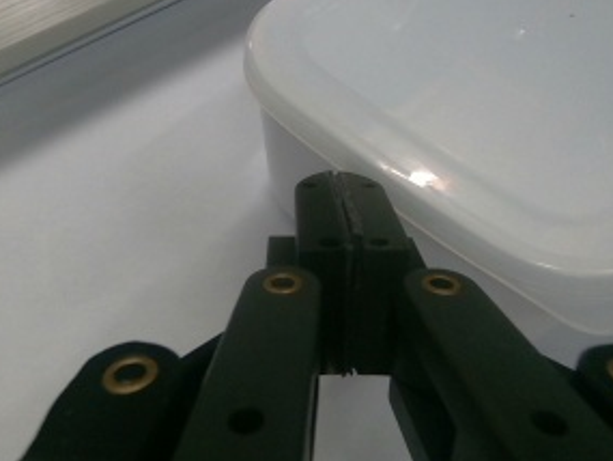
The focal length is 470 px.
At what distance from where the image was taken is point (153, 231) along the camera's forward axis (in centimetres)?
16.3

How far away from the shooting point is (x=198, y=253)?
159 millimetres

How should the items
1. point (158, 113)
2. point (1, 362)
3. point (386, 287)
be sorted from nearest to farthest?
point (386, 287), point (1, 362), point (158, 113)

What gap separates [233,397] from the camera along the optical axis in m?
0.06

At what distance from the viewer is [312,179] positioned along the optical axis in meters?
0.12

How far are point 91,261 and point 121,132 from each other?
0.191 ft

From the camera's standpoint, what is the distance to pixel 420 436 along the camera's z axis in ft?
0.24

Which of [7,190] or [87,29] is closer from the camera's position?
[7,190]

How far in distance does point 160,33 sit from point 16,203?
10.4 centimetres

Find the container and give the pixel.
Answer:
(515, 95)

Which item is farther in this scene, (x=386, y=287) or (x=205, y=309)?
(x=205, y=309)

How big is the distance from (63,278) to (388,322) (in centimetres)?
11.7

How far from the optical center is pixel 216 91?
19.9 cm

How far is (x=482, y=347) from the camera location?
0.06 metres

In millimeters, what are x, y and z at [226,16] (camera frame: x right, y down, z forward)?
(-39, -104, 225)

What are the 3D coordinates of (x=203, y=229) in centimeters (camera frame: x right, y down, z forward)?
(-3.6, 0.0, 16.3)

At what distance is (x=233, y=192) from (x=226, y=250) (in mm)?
24

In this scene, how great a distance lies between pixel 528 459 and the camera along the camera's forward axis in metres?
0.05
